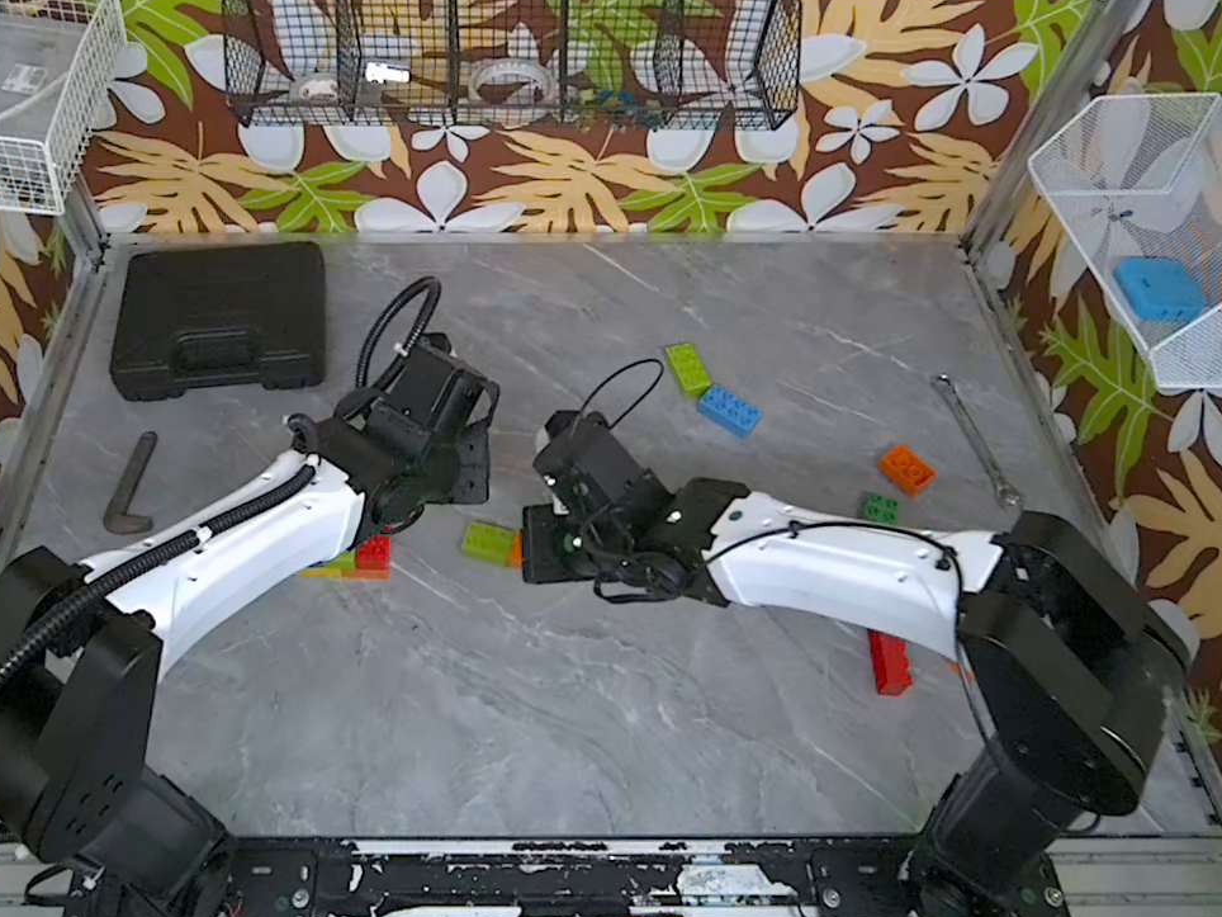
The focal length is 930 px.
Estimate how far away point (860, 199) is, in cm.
122.3
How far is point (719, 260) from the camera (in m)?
1.217
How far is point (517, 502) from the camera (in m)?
0.990
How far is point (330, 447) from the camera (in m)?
0.632
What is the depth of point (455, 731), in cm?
84.8
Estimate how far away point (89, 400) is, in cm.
108.0
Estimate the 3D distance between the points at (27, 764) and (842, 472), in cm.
84.2
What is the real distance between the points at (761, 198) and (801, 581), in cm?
75.7
